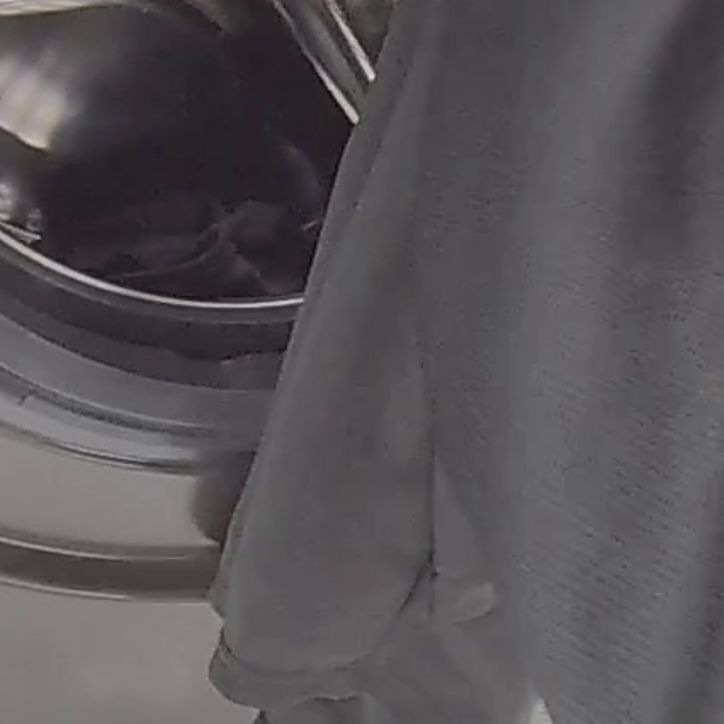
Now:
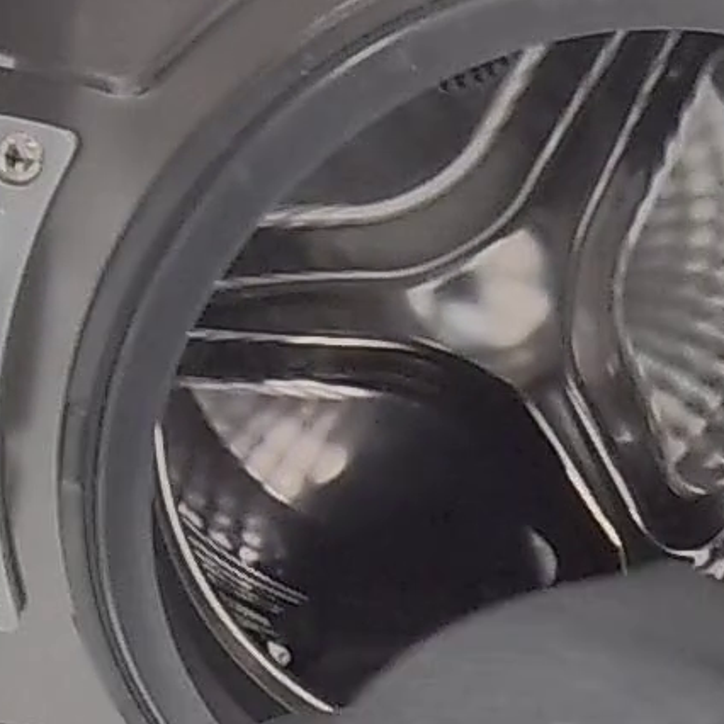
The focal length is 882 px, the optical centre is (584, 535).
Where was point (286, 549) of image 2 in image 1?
[39, 208]
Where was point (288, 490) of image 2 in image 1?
[30, 131]
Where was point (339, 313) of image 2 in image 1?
out of view
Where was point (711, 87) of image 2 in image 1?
out of view
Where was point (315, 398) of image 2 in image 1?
[42, 14]
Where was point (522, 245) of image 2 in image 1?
out of view
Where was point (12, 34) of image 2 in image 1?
out of view
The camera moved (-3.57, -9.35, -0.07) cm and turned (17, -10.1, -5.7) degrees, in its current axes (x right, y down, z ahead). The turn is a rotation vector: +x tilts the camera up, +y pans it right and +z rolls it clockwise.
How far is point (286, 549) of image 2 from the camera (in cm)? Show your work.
Same point in image 1: (39, 208)
Lens distortion: too large to triangulate
Estimated depth ≈ 53.9 cm
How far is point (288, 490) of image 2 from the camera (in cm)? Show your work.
Same point in image 1: (30, 131)
Lens distortion: too large to triangulate
Estimated depth ≈ 52.5 cm
